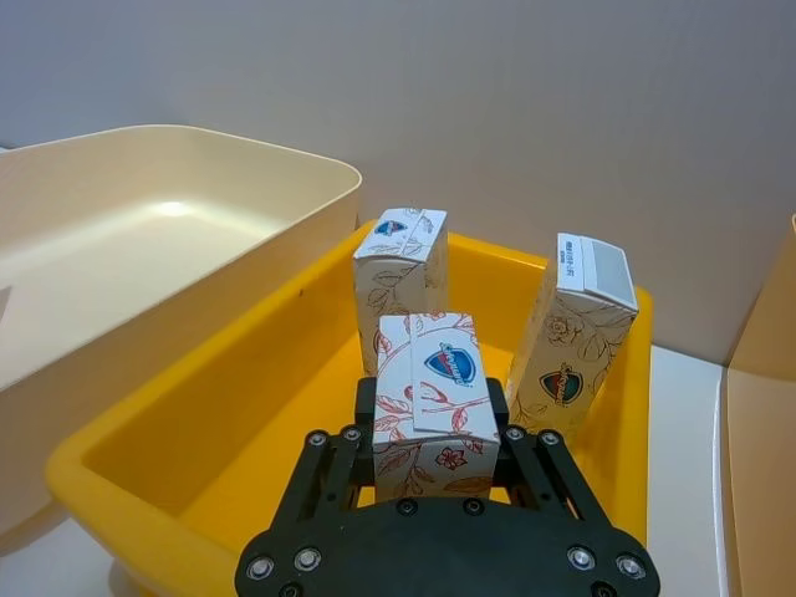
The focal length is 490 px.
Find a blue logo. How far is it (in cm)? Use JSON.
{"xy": [452, 361], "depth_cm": 15.8}
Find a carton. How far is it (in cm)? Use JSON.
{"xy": [435, 429], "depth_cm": 14.0}
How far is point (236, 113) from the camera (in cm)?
43.6
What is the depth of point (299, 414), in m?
0.269
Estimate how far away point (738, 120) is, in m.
0.281
